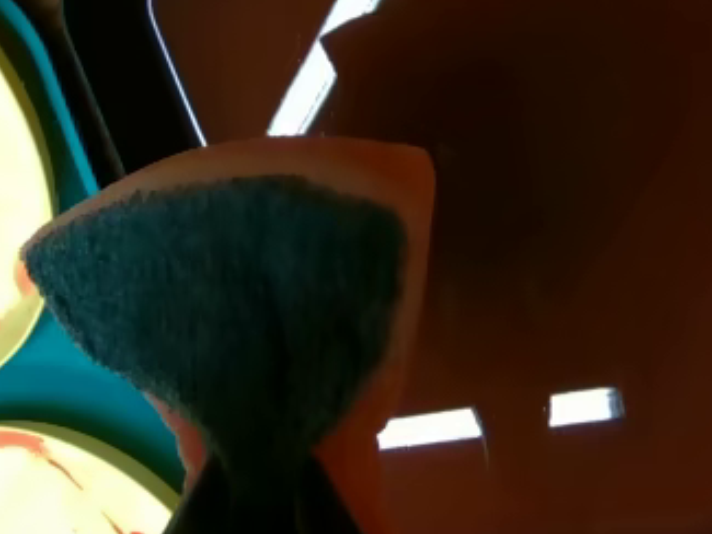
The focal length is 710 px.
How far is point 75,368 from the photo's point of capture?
26.7 cm

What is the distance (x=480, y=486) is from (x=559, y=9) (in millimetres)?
162

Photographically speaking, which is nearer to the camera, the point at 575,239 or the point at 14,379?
the point at 575,239

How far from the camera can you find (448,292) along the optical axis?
237mm

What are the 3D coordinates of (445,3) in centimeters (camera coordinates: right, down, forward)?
(2.5, -7.4, 20.2)

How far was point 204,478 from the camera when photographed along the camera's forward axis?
8.2cm

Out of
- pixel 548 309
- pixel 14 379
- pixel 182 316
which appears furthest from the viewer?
pixel 14 379

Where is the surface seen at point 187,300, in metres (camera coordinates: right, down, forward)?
(-0.021, 0.004, 0.088)

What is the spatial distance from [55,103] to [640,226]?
18.3cm

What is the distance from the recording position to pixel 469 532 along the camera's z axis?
27.1cm

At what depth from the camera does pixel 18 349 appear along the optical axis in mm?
266

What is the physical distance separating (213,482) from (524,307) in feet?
0.556

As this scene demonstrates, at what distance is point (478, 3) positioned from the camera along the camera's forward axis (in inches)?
7.91

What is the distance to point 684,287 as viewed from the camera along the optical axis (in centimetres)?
22.7

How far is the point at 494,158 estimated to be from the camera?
21.8 centimetres

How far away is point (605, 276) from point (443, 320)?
0.051 metres

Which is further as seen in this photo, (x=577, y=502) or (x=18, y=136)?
(x=577, y=502)
